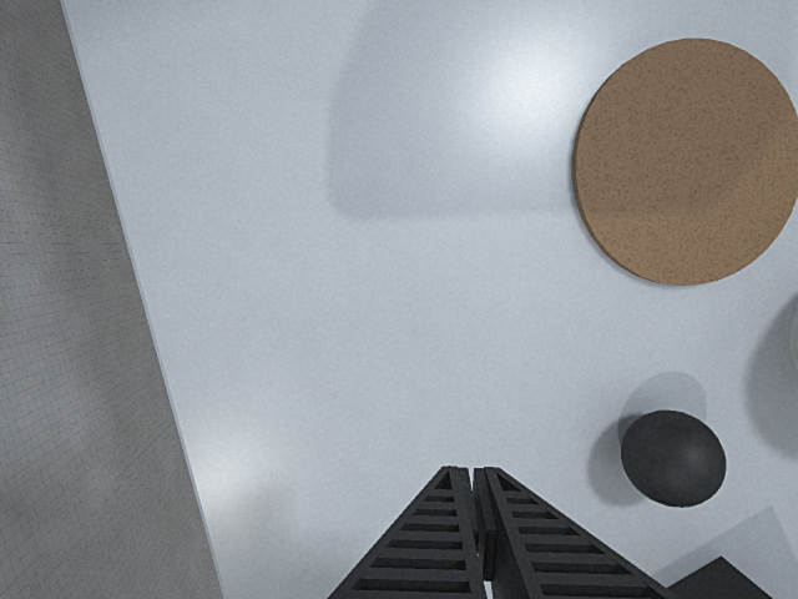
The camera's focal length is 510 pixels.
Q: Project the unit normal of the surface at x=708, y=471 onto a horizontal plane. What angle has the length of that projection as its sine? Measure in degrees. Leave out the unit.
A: 11
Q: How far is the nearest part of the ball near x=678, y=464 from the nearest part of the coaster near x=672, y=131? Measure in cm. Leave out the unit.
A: 4.9
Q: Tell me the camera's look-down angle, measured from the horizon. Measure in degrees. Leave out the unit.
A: 82
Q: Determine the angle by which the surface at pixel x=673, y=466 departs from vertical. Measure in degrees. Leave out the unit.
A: 56
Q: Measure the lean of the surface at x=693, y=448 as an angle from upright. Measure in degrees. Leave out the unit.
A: 56
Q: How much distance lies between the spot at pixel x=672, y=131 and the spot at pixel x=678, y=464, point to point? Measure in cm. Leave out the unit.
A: 12.3
